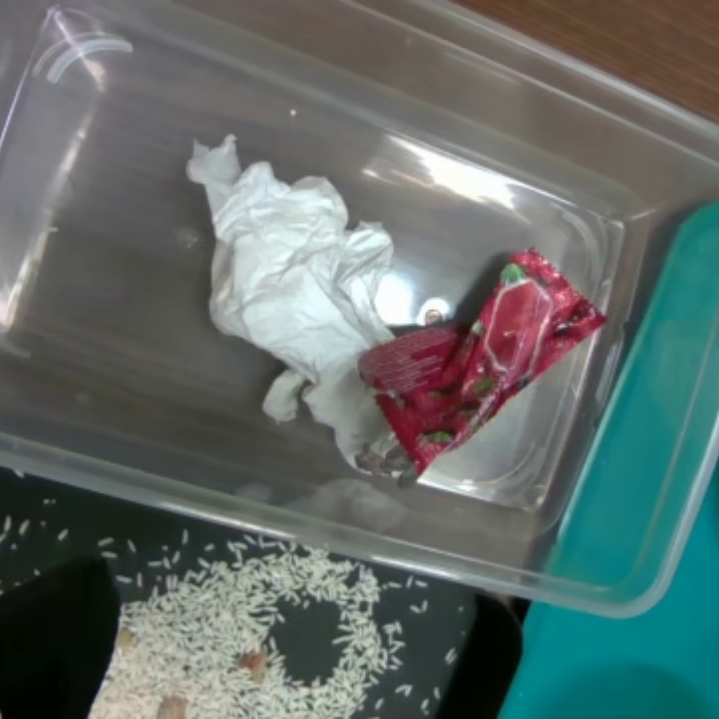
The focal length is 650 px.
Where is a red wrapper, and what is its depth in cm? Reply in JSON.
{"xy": [448, 372], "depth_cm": 29.2}
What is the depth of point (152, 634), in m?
0.30
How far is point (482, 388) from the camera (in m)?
0.29
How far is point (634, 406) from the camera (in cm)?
32.0
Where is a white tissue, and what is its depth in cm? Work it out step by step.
Location: (296, 272)
Endpoints: (210, 314), (376, 288)
Span in pixels = sqrt((376 - 210)^2 + (314 - 288)^2) = 168 px
True span ≈ 7.1 cm
Distance from the camera = focal length * true span / span in pixels = 650 * 7.1 / 168 = 27.5 cm
